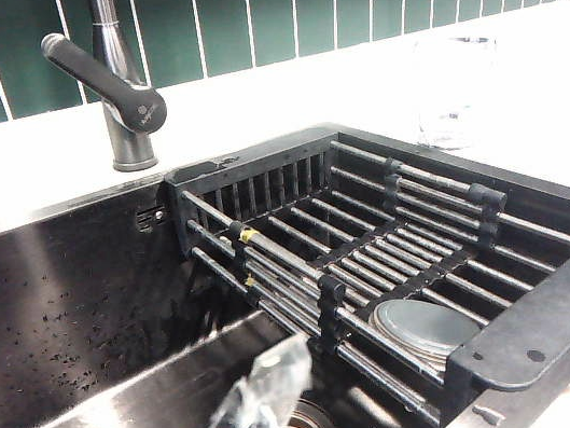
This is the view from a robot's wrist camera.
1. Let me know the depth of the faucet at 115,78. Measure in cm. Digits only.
42
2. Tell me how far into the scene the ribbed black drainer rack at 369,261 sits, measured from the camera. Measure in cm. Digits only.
45
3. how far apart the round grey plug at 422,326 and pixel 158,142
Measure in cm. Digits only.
39
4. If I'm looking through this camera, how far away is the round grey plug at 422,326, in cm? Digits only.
34
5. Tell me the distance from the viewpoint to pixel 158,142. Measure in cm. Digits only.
60
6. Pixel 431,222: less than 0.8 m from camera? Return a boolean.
True
